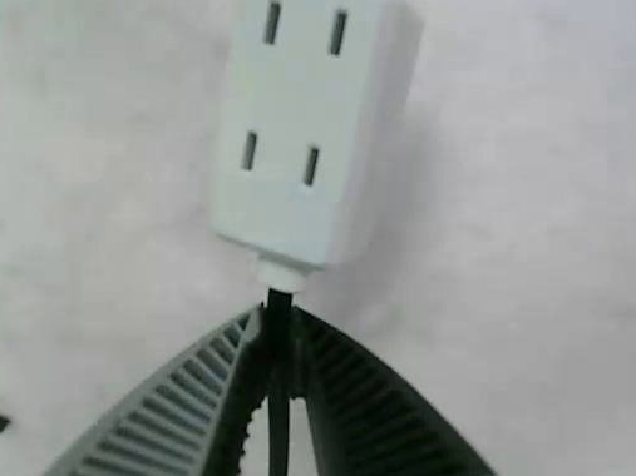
How far does the camera sit from the table at pixel (557, 298)? Tell me briefly.

Estimated at 14.1 centimetres.

Does the camera see the white outlet socket at pixel (306, 123) from a shorter distance than the surface at (166, 219)? Write 1 for yes and 0 for no.

1

In the actual world, the table at pixel (557, 298) is how far from the white outlet socket at pixel (306, 123)? Tell me briefly.

It comes to 7.4 centimetres.

Who's closer to the camera, the surface at (588, 355) or the surface at (338, 457)? Tell me briefly.

Going with the surface at (338, 457).

Is the surface at (393, 117) farther from the camera than the surface at (483, 341), or is it the other way around? Tell me briefly.

The surface at (483, 341), I'd say.

